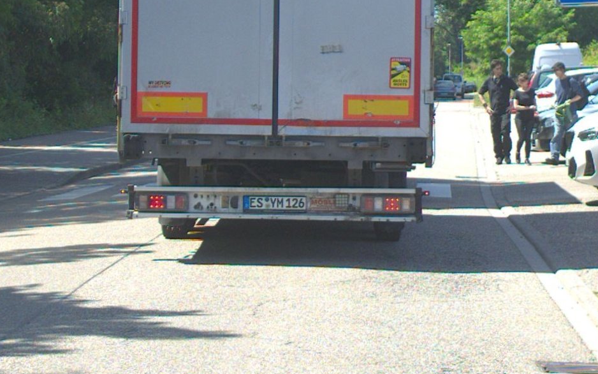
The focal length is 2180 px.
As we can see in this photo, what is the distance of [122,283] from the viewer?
633 inches

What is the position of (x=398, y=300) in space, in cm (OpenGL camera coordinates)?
(69, -78, -1510)

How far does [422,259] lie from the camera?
719 inches

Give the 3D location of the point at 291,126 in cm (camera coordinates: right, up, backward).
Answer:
(-6, 48, -1721)

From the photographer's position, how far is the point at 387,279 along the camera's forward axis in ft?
55.2

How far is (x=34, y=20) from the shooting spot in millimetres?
58200

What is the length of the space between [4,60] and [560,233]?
3651 centimetres

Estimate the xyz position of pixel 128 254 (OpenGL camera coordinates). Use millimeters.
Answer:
(-1456, -573, -18665)

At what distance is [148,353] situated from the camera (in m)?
12.0

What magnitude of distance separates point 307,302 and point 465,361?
3.02 meters

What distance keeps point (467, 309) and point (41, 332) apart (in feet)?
10.5

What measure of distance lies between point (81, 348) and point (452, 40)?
5.95 metres

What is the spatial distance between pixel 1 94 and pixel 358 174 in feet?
110

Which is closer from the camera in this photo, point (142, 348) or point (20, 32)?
point (142, 348)

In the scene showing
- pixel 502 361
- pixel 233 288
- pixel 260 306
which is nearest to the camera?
pixel 502 361

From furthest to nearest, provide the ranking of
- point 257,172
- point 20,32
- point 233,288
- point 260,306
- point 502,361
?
point 20,32 → point 257,172 → point 233,288 → point 260,306 → point 502,361

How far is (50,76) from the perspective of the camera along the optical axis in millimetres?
63643

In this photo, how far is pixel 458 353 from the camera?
1246 centimetres

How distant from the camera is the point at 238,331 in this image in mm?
13084

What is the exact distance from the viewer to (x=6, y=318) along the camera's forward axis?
13.9 m

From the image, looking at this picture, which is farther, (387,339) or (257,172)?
(257,172)

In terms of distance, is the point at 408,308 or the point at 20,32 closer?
the point at 408,308

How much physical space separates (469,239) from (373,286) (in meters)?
4.18
